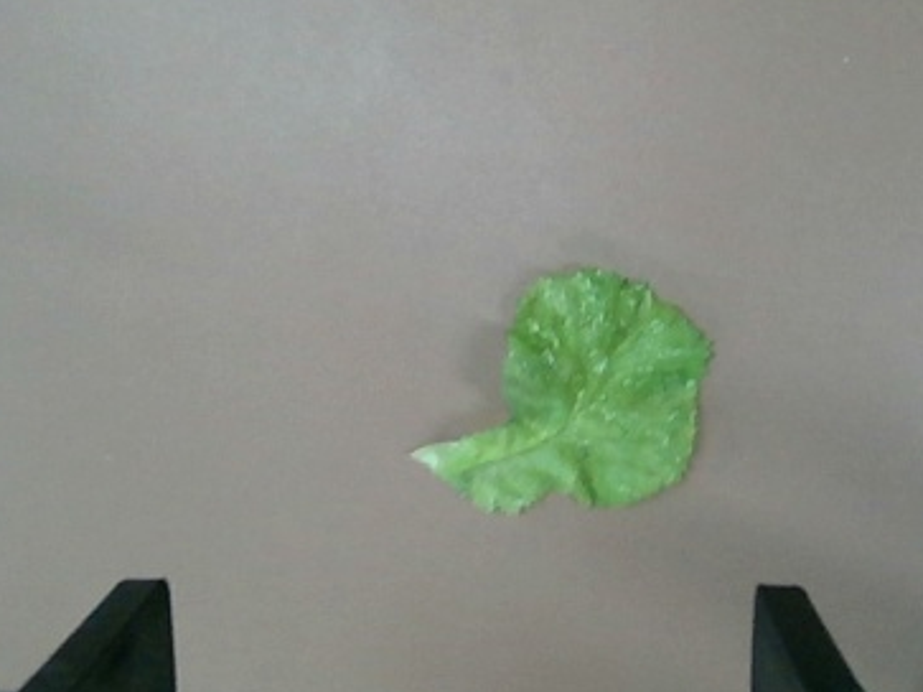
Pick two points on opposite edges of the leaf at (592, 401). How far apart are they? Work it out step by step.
True span ≈ 14.4 cm
Opposite edges: (515, 513), (663, 300)
Span in pixels = √((663 - 515)² + (513 - 300)²) = 259 px
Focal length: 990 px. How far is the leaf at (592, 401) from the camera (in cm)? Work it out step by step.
Depth = focal length · true span / span in pixels = 990 · 14.4 / 259 = 55.0 cm
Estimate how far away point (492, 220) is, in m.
0.548
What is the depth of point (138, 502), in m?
0.572
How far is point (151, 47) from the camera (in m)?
0.565
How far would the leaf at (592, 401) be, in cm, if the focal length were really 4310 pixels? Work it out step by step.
Depth = focal length · true span / span in pixels = 4310 · 14.4 / 259 = 239.6 cm
